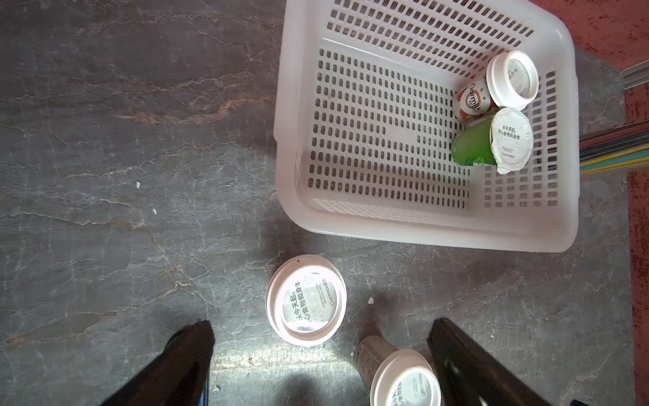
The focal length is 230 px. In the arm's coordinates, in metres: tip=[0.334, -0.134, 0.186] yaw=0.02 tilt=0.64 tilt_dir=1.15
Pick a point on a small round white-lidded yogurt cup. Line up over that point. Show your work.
Small round white-lidded yogurt cup: at (307, 289)
Spot straight below the gripper: (286, 279)
Offset right in the image ≈ 0.022 m
Offset up in the image ≈ -0.013 m
Image right, in the arm's axes = (cos(yaw), sin(yaw)) = (cos(0.02), sin(0.02)) = (1.000, 0.020)
Image up, in the arm's axes = (-sin(yaw), cos(yaw)) = (-0.020, 1.000)
Move = offset right × image right + offset up × image up = 0.022 × (1.000, 0.020) + (-0.013) × (-0.020, 1.000) = (0.022, -0.013) m
New position = tip + move = (0.334, -0.134) + (0.022, -0.013) = (0.356, -0.147) m
Length of the move = √(0.022² + (-0.013)²) = 0.026 m
Already lined up (within 0.02 m)? 0.026 ≥ 0.02, so no
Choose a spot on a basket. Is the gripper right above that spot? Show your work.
Basket: at (377, 61)
Spot straight below the gripper: (286, 279)
Offset right in the image ≈ 0.132 m
Offset up in the image ≈ 0.251 m
Image right, in the arm's axes = (cos(yaw), sin(yaw)) = (cos(0.02), sin(0.02)) = (1.000, 0.020)
Image up, in the arm's axes = (-sin(yaw), cos(yaw)) = (-0.020, 1.000)
Move = offset right × image right + offset up × image up = 0.132 × (1.000, 0.020) + 0.251 × (-0.020, 1.000) = (0.127, 0.254) m
New position = tip + move = (0.334, -0.134) + (0.127, 0.254) = (0.461, 0.120) m
Length of the move = √(0.127² + 0.254²) = 0.284 m
Lined up (within 0.02 m)? 0.284 ≥ 0.02, so no
